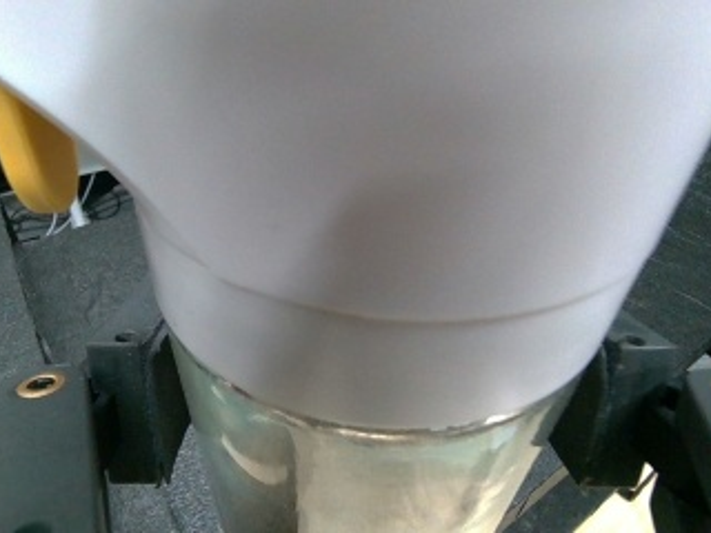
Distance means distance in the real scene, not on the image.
**Question:** Compute the norm of the vector from point [383, 203] to point [681, 454]. Round it.
**Answer:** approximately 6 centimetres

**Question:** How far off is point [96, 380] from whoever took this picture? Round it.
**Answer:** approximately 7 centimetres

**Question:** What's the depth of point [523, 440] in this frame? Round it.
**Answer:** approximately 7 centimetres

**Question:** Which one's further back, point [36, 376] or point [383, 203]?
**Answer:** point [36, 376]

**Question:** between point [349, 292] and point [681, 454] which is further from camera
**Answer:** point [681, 454]

**Question:** Tell me the distance from the camera to point [149, 340]. Round it.
**Answer:** approximately 7 centimetres

